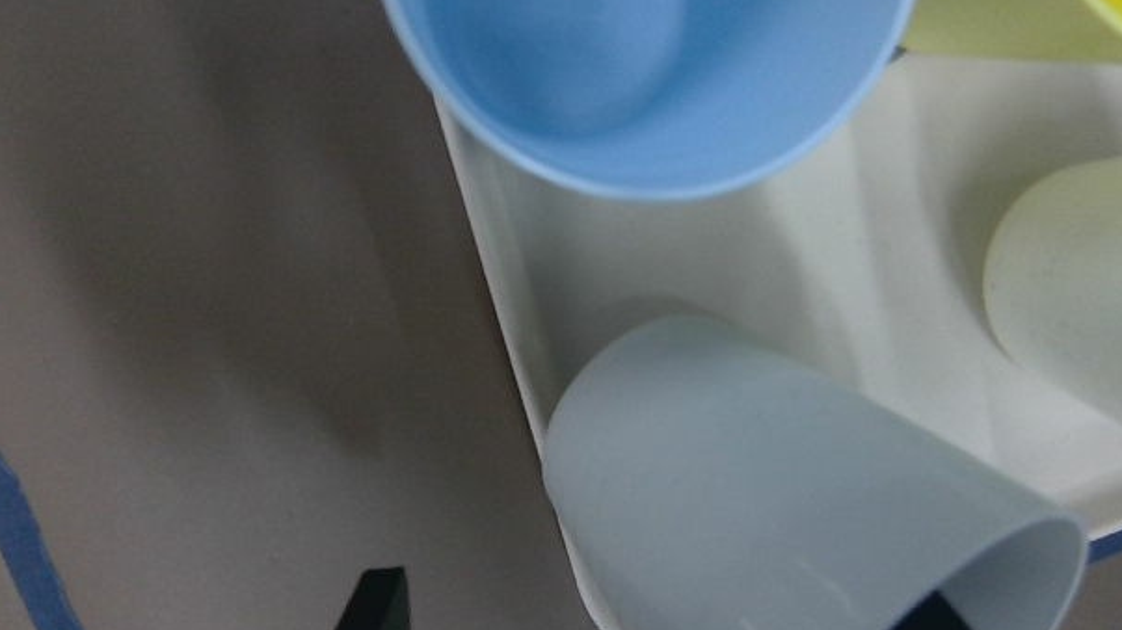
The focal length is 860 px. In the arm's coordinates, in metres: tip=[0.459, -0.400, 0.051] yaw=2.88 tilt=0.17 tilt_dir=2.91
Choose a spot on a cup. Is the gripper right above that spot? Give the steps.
Cup: pixel (652, 15)
Going straight down, the gripper lands at: (636, 592)
Error right in the picture ≈ 0.015 m
Error up in the picture ≈ 0.113 m
Picture right, in the arm's axes = (cos(yaw), sin(yaw)) = (cos(2.88), sin(2.88)) = (-0.966, 0.259)
Picture up, in the arm's axes = (-sin(yaw), cos(yaw)) = (-0.259, -0.966)
Move = error right * picture right + error up * picture up = 0.015 * (-0.966, 0.259) + 0.113 * (-0.259, -0.966) = (-0.044, -0.105) m
New position = tip + move = (0.459, -0.400) + (-0.044, -0.105) = (0.415, -0.505) m
Length of the move = sqrt((-0.044)^2 + (-0.105)^2) = 0.114 m
Lined up (within 0.02 m)? 0.114 >= 0.02, so no
